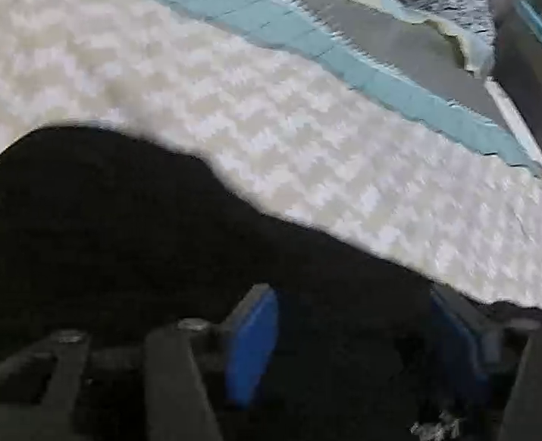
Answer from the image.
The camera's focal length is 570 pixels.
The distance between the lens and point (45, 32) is 11.7 inches.
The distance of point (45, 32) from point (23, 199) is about 6.2 inches.
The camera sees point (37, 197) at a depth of 7.3 inches.
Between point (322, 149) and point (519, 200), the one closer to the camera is point (322, 149).
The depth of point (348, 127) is 17.9 inches.
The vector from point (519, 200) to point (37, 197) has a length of 24.1 inches.
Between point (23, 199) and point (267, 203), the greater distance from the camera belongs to point (267, 203).
